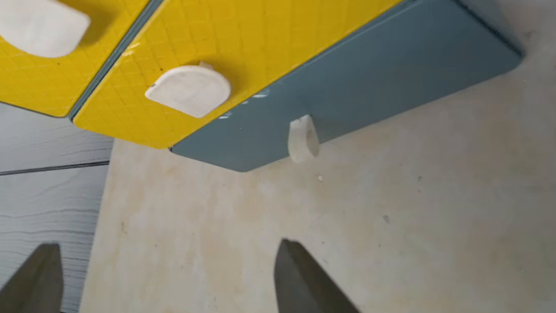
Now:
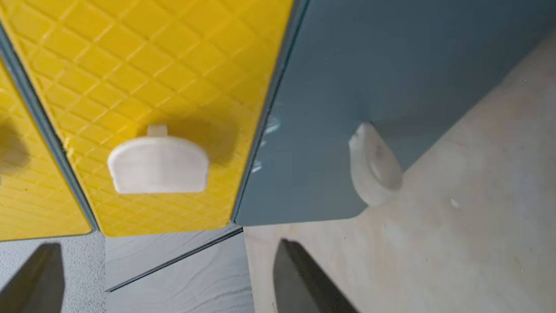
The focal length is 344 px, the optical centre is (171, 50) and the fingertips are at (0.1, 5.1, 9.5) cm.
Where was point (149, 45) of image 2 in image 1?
[260, 17]
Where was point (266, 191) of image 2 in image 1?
[214, 135]
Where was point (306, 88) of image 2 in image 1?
[296, 82]
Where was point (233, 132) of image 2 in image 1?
[243, 88]
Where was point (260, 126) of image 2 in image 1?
[257, 91]
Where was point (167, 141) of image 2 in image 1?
[219, 77]
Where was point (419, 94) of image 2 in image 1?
[346, 111]
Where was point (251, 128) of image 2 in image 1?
[255, 90]
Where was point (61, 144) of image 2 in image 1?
[128, 45]
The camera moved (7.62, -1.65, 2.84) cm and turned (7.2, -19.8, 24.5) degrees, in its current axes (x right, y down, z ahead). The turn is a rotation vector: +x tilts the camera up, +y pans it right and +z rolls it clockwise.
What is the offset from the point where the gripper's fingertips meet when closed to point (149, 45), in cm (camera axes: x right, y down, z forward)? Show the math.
Same point in image 1: (260, 17)
Lens distortion: small
Without the rotation = (260, 17) rotated by (-7.2, 19.8, -24.5) degrees = (382, -9)
Disparity in x = 382 - 149 = 233 px
Pixels from centre = 382 - 171 = 211 px
Depth = (focal length × move right - pixels from centre × move ahead) / disparity = (344 × 7.62 - 211 × 2.84) / 233 = (2621.28 - 599.24) / 233 = 2022.04 / 233 = 8.7 cm
Right of the camera = (x - centre x) × depth / focal length = (149 - 171) × 8.7 / 344 = -0.6 cm
Down from the camera = (y - centre y) × depth / focal length = (45 - 50) × 8.7 / 344 = -0.1 cm
Offset = (right, down, depth) - fingertips = (-0.6, -0.1, 8.7) - (0.1, 5.1, 9.5) = (-0.7, -5.2, -0.8) cm
If I closed now, would that point be between the fingertips? no
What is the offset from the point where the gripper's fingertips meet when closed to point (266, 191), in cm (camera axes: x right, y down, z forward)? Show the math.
Same point in image 1: (214, 135)
Lens distortion: small
Without the rotation = (214, 135) rotated by (-7.2, 19.8, -24.5) degrees = (396, 138)
Disparity in x = 396 - 266 = 130 px
Pixels from centre = 396 - 171 = 225 px
Depth = (focal length × move right - pixels from centre × move ahead) / disparity = (344 × 7.62 - 225 × 2.84) / 130 = (2621.28 - 639) / 130 = 1982.28 / 130 = 15.2 cm
Right of the camera ≈ 4.2 cm
Down from the camera ≈ 5.8 cm
Offset = (right, down, depth) - fingertips = (4.2, 5.8, 15.2) - (0.1, 5.1, 9.5) = (4.1, 0.7, 5.7) cm
If I closed now, would that point be between the fingertips? no
